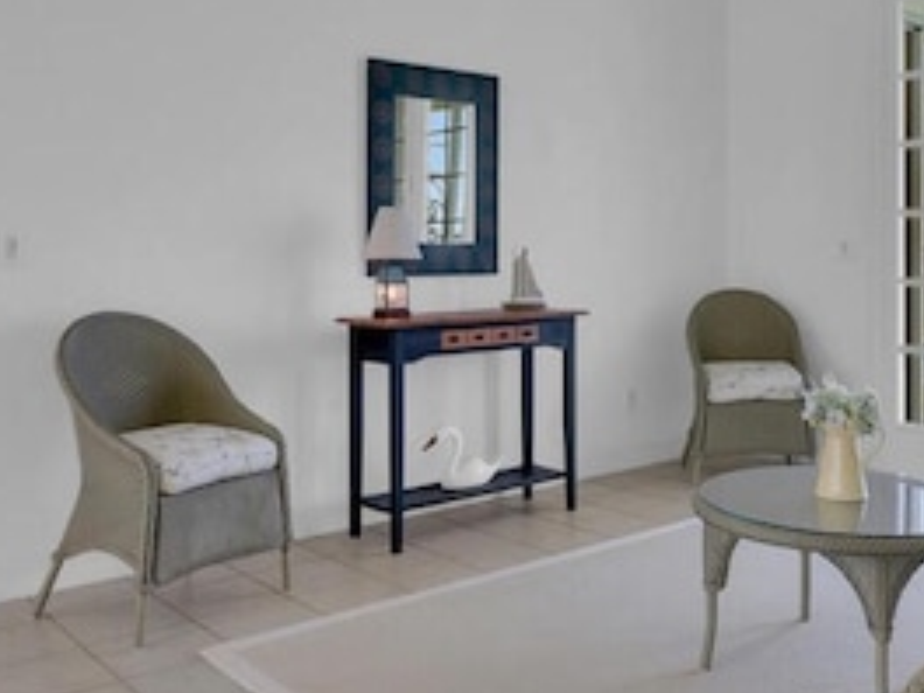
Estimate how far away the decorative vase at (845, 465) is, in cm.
292.6
